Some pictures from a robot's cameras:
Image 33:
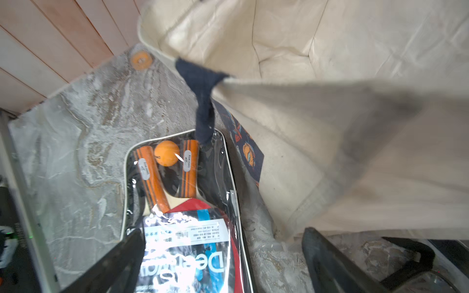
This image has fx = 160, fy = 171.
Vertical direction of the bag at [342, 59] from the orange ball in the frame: up
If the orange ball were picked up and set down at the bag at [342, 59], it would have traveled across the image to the right.
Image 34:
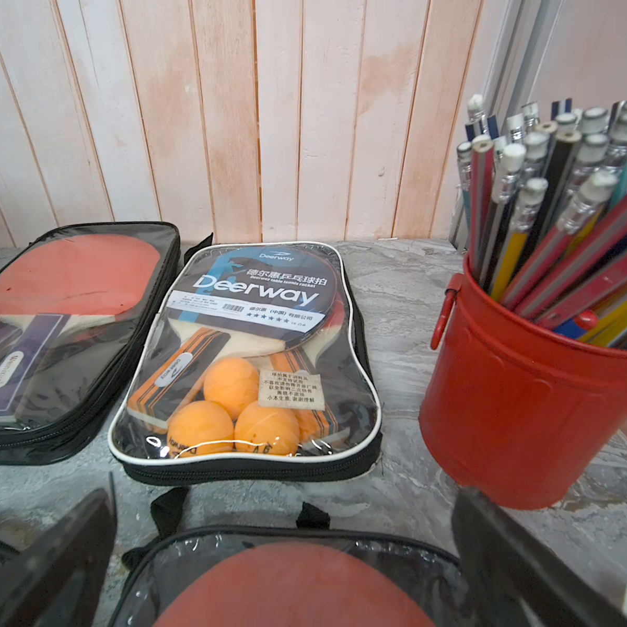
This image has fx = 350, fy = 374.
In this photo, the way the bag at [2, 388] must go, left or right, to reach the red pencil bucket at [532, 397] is right.
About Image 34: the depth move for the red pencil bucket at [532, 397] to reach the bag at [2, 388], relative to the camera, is farther
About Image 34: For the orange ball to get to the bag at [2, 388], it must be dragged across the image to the left.
